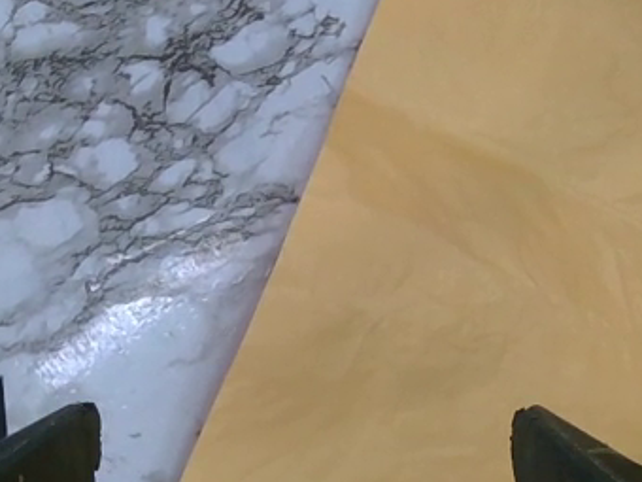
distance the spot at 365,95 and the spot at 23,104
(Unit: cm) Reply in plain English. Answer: 17.1 cm
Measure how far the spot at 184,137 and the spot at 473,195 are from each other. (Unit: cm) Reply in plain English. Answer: That's roughly 15.1 cm.
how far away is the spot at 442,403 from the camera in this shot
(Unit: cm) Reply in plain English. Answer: Around 37.8 cm.
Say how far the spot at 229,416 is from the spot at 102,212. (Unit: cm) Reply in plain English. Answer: Looks like 12.1 cm.
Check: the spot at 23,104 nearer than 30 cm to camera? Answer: Nope.
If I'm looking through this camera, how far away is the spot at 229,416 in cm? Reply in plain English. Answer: The depth is 35.8 cm.
